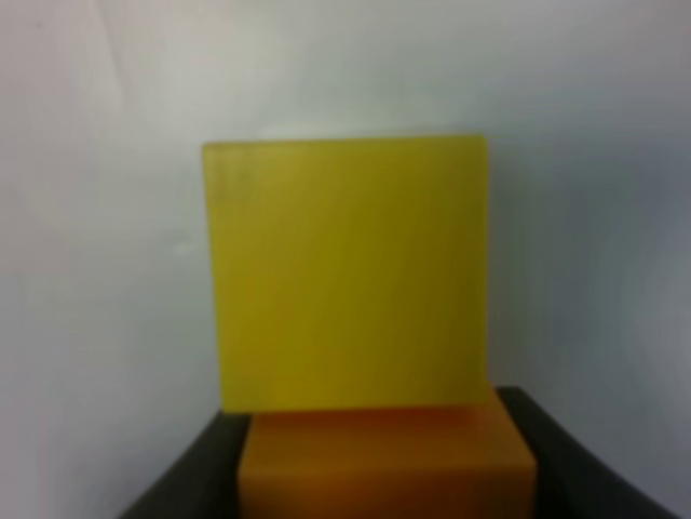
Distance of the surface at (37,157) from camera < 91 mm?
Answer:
no
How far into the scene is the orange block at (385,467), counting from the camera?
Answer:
94 mm
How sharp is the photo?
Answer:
Soft and slightly blurry
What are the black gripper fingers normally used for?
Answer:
They are used for gripping and holding objects.
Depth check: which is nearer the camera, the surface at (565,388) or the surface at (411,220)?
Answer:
the surface at (411,220)
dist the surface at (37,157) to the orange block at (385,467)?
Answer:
90 mm
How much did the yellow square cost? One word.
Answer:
Unknown
